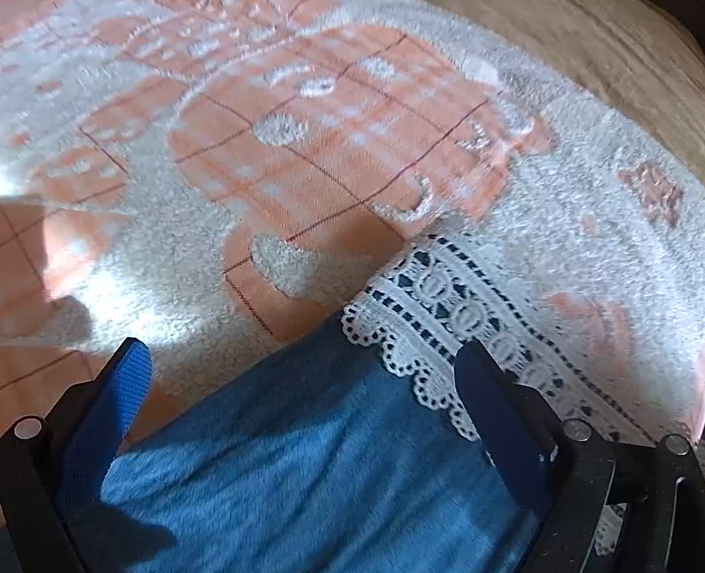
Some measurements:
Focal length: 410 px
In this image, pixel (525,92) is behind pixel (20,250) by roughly 4.1 inches.
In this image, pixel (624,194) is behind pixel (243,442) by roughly 3.6 inches.
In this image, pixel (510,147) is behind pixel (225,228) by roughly 1.8 inches.
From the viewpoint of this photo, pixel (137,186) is 7.2 inches away.
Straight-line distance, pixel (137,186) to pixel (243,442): 5.5 inches.
